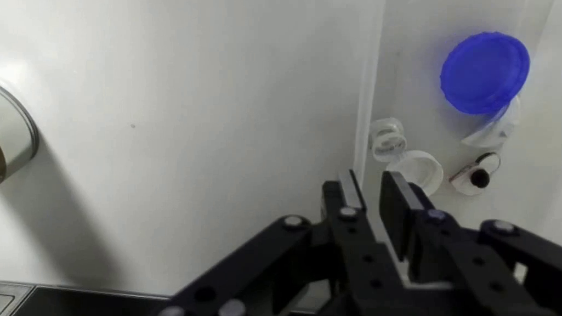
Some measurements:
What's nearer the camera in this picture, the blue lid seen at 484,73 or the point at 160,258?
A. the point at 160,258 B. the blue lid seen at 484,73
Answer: B
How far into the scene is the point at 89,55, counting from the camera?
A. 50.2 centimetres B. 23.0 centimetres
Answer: B
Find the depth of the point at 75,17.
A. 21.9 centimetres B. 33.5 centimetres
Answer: A
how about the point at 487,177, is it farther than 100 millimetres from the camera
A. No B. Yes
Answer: B
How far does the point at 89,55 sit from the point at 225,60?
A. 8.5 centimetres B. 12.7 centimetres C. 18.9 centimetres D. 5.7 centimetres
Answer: A
